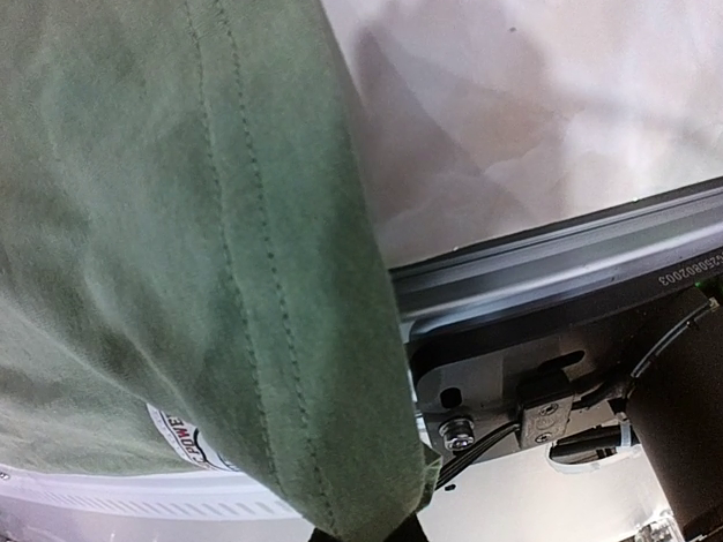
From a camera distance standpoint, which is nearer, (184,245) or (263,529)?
(184,245)

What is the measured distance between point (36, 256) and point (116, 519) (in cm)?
24.5

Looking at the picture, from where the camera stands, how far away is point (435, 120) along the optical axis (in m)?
0.076

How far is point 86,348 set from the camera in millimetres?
92

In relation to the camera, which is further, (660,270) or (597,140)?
(660,270)

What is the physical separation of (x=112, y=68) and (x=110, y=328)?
0.068 m

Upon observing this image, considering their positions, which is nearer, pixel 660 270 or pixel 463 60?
pixel 463 60

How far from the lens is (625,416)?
0.105 m

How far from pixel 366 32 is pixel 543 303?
0.277 ft

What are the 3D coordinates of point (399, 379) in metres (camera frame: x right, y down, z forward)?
(0.008, 0.023, 0.079)

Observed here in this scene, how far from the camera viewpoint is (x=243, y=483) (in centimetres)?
15.9

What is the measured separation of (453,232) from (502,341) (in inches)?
1.40

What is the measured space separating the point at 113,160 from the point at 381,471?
0.291ft

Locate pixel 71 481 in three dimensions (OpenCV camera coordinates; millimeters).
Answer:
(-178, 129, 171)

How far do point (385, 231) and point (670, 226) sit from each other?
8.6 centimetres

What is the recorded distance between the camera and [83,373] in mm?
114

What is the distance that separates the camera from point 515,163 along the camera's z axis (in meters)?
0.082

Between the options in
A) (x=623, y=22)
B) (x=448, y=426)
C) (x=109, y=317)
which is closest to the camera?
(x=623, y=22)

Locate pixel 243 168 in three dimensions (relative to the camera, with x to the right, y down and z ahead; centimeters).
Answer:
(-2.4, -2.1, 7.5)

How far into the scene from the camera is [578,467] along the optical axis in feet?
0.564

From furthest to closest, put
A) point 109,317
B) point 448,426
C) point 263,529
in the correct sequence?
point 263,529 → point 448,426 → point 109,317

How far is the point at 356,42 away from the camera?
0.066m

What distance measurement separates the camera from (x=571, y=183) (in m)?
0.085
